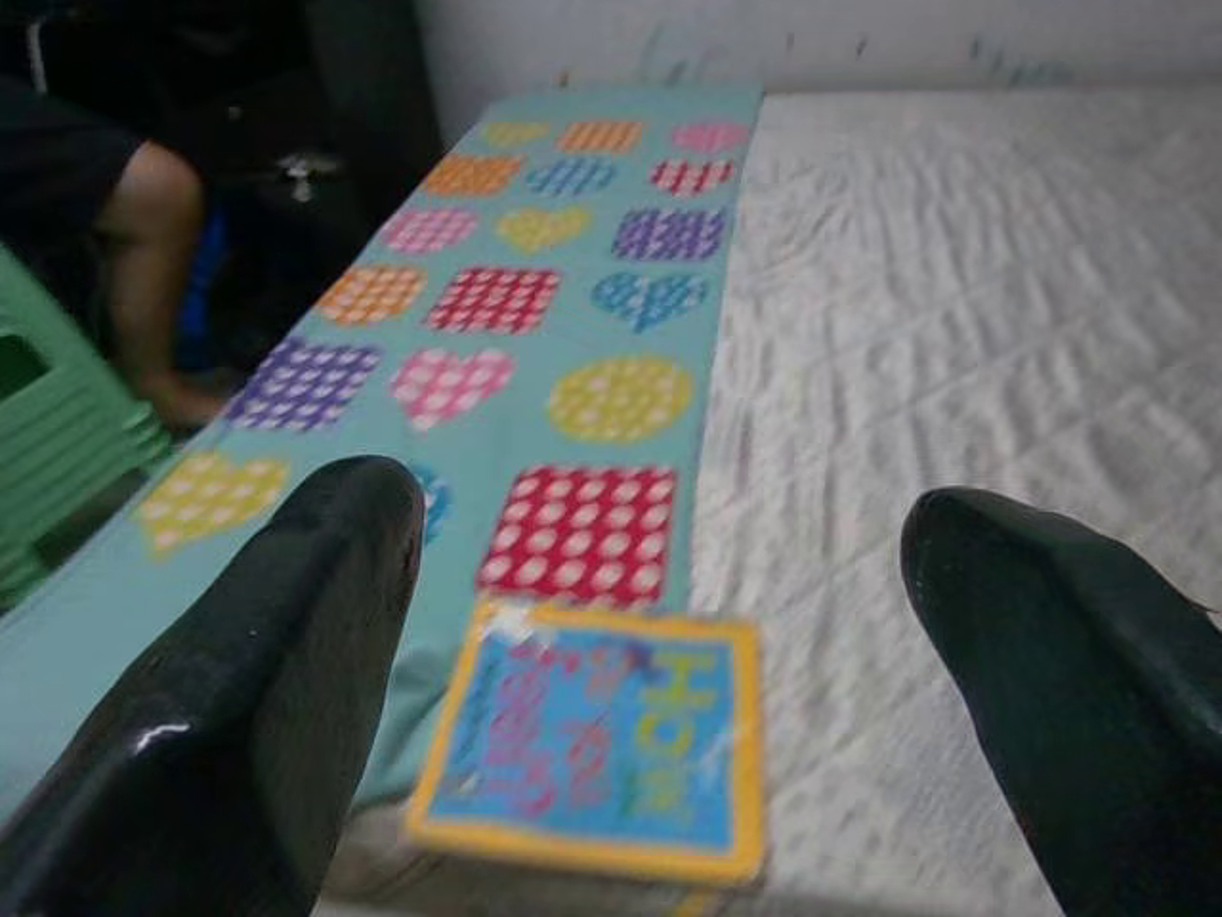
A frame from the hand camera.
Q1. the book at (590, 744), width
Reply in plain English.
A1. The real width of the book at (590, 744) is roughly 193 millimeters.

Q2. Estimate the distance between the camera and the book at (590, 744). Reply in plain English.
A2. Along the camera's viewing axis, the book at (590, 744) is 456 millimeters out.

